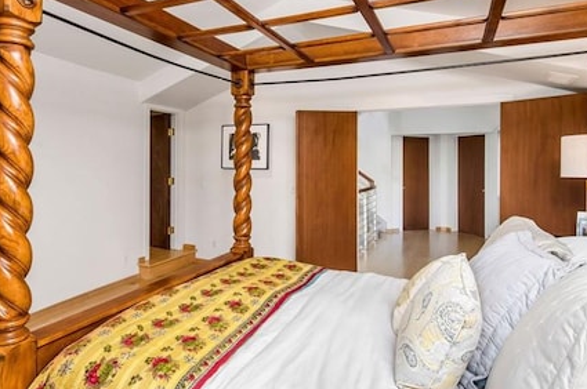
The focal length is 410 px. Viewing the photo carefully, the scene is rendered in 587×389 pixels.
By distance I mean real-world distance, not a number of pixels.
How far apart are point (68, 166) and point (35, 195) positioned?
436mm

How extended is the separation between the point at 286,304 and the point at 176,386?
0.79 metres

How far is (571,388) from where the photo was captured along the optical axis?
0.96 metres

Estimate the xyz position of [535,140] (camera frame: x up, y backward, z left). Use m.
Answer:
(0.54, -4.23, -2.26)

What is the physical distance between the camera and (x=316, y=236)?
16.4 feet

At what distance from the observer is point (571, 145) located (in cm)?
332

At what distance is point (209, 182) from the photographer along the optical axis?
212 inches

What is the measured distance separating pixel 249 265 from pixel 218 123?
3.16 m

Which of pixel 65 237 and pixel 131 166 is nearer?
pixel 65 237

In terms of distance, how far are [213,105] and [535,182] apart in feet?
11.9

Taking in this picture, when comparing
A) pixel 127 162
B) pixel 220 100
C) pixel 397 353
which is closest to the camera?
pixel 397 353

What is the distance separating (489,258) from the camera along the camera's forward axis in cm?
167

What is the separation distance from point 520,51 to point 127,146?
3823 millimetres

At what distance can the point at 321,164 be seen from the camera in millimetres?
4918

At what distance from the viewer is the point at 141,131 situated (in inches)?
181

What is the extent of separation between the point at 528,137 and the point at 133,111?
13.4 ft

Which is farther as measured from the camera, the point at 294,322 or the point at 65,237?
the point at 65,237

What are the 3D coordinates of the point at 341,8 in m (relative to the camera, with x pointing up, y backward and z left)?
(0.78, -1.73, -0.20)

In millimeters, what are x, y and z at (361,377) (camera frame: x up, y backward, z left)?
(-547, -1332, -193)

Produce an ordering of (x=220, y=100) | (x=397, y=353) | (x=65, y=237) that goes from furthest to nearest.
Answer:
1. (x=220, y=100)
2. (x=65, y=237)
3. (x=397, y=353)

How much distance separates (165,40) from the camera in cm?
203

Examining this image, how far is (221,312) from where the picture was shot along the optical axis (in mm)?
1707

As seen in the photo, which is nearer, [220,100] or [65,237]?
[65,237]
